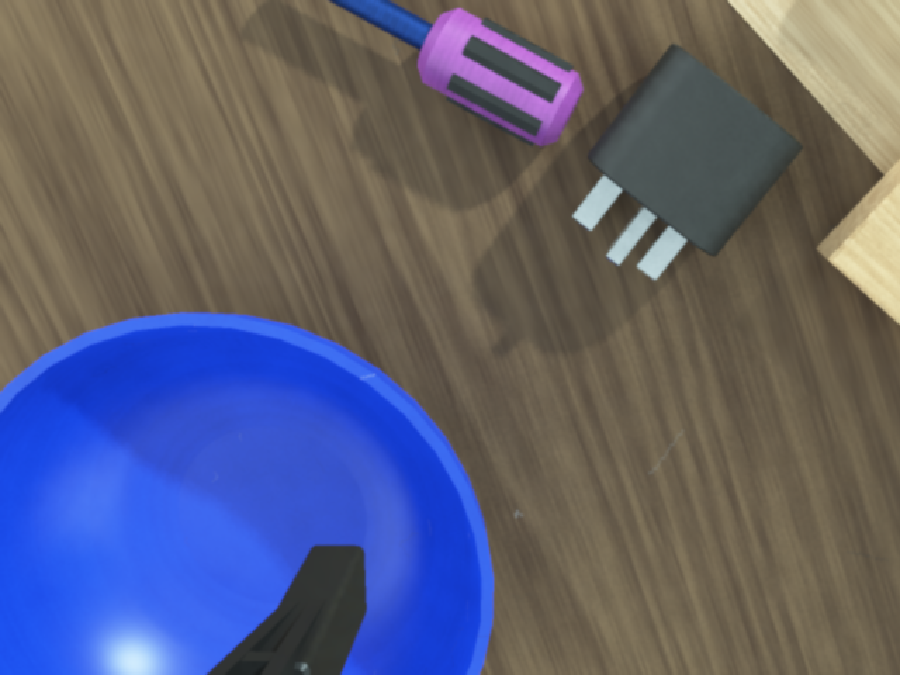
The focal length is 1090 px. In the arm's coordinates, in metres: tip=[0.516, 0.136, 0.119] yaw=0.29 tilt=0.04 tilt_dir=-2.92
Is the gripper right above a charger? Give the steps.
Charger: pixel (685, 161)
Spot straight below the gripper: (648, 296)
Offset right in the image ≈ 0.008 m
Offset up in the image ≈ 0.040 m
Image right, in the arm's axes = (cos(yaw), sin(yaw)) = (cos(0.29), sin(0.29)) = (0.958, 0.286)
Image up, in the arm's axes = (-sin(yaw), cos(yaw)) = (-0.286, 0.958)
Move = offset right × image right + offset up × image up = 0.008 × (0.958, 0.286) + 0.040 × (-0.286, 0.958) = (-0.004, 0.041) m
New position = tip + move = (0.516, 0.136) + (-0.004, 0.041) = (0.512, 0.177) m
Length of the move = √((-0.004)² + 0.041²) = 0.041 m
Lined up (within 0.02 m)? 0.041 ≥ 0.02, so no
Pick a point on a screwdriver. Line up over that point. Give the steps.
Screwdriver: pixel (484, 69)
Spot straight below the gripper: (648, 296)
Offset right in the image ≈ -0.042 m
Offset up in the image ≈ 0.062 m
Image right, in the arm's axes = (cos(yaw), sin(yaw)) = (cos(0.29), sin(0.29)) = (0.958, 0.286)
Image up, in the arm's axes = (-sin(yaw), cos(yaw)) = (-0.286, 0.958)
Move = offset right × image right + offset up × image up = -0.042 × (0.958, 0.286) + 0.062 × (-0.286, 0.958) = (-0.058, 0.047) m
New position = tip + move = (0.516, 0.136) + (-0.058, 0.047) = (0.458, 0.183) m
Length of the move = √((-0.058)² + 0.047²) = 0.075 m
Lined up before the move (within 0.02 m)? 0.075 ≥ 0.02, so no
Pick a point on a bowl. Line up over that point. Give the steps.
Bowl: pixel (225, 502)
Spot straight below the gripper: (648, 296)
Offset right in the image ≈ -0.123 m
Offset up in the image ≈ -0.063 m
Image right, in the arm's axes = (cos(yaw), sin(yaw)) = (cos(0.29), sin(0.29)) = (0.958, 0.286)
Image up, in the arm's axes = (-sin(yaw), cos(yaw)) = (-0.286, 0.958)
Move = offset right × image right + offset up × image up = -0.123 × (0.958, 0.286) + (-0.063) × (-0.286, 0.958) = (-0.100, -0.096) m
New position = tip + move = (0.516, 0.136) + (-0.100, -0.096) = (0.416, 0.040) m
Length of the move = √((-0.100)² + (-0.096)²) = 0.139 m
Lined up before the move (within 0.02 m)? 0.139 ≥ 0.02, so no
